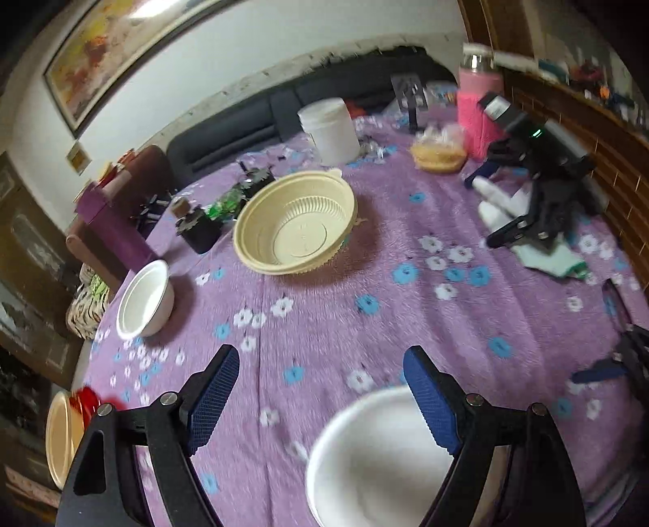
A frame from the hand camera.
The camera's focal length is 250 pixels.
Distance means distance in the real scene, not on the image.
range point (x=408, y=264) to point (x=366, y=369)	11 cm
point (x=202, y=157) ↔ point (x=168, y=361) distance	149 cm
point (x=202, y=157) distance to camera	132 cm
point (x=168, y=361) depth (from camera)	27 cm
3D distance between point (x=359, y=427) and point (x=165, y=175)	192 cm
